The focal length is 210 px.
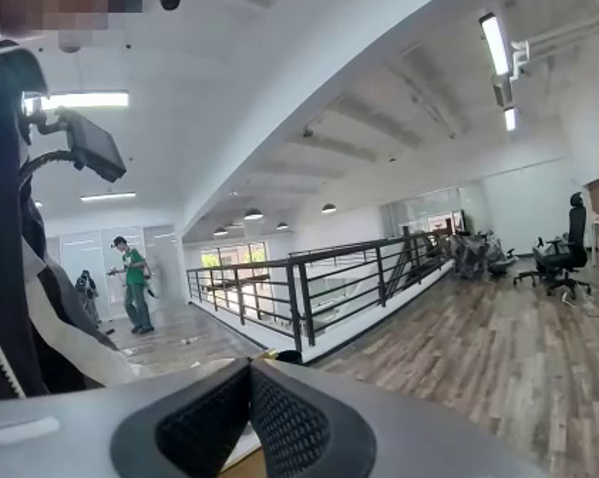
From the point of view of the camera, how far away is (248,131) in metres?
2.159

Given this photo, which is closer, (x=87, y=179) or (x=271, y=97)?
(x=271, y=97)

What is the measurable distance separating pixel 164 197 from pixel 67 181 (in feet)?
8.509

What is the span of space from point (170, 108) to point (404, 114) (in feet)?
14.991

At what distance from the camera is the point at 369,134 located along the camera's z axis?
201.87 inches

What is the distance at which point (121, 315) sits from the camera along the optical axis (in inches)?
158.84

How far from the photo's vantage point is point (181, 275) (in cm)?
519.5

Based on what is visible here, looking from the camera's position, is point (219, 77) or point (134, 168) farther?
point (134, 168)

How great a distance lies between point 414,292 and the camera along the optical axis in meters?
3.475

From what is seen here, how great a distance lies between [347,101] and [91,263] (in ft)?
22.024

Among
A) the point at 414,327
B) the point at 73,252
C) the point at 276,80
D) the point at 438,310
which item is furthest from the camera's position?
the point at 73,252

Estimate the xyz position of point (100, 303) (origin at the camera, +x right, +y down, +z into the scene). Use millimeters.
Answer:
(-4837, 1586, 3738)

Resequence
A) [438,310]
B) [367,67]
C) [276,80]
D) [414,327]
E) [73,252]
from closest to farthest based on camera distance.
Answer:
[367,67], [276,80], [414,327], [438,310], [73,252]

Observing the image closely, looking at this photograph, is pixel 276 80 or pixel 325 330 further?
pixel 325 330

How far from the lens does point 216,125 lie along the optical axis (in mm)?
2851

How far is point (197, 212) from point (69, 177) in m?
3.457

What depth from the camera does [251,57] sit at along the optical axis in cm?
196.1

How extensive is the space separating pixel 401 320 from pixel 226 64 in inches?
157.15

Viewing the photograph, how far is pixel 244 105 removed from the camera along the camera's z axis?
2.194 meters

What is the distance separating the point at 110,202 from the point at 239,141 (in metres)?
4.425

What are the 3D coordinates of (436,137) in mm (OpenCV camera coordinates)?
(3808, -2753, 5365)

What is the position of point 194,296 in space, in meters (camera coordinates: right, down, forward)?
(-2.805, 1.563, 5.192)

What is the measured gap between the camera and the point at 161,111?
2722 millimetres
